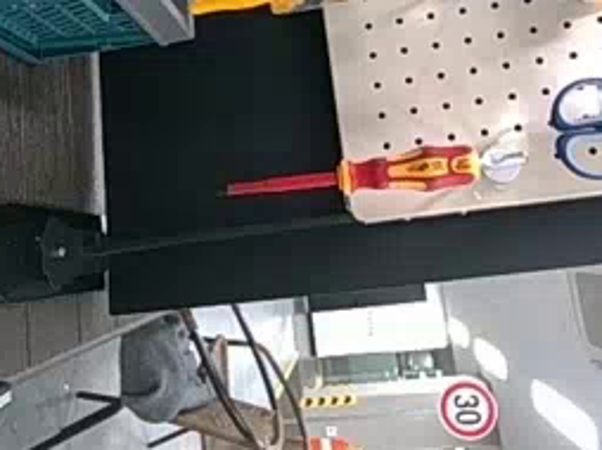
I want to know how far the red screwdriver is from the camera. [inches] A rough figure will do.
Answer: 14
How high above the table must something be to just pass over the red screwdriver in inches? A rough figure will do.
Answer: 14
